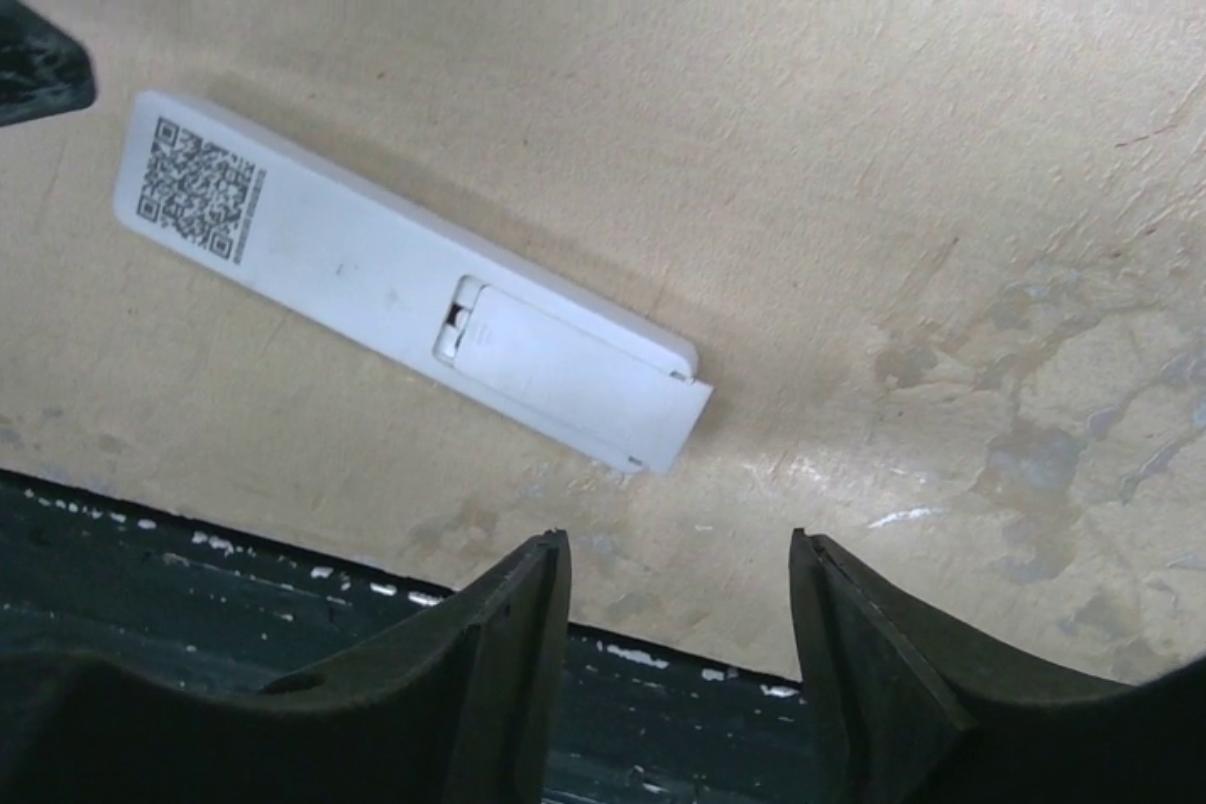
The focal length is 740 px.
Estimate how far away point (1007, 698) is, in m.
0.06
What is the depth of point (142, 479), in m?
0.23
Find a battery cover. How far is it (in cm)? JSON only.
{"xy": [569, 364], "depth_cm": 18.2}
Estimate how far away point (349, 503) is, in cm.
22.3
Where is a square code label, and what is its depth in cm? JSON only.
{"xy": [198, 187], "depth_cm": 17.6}
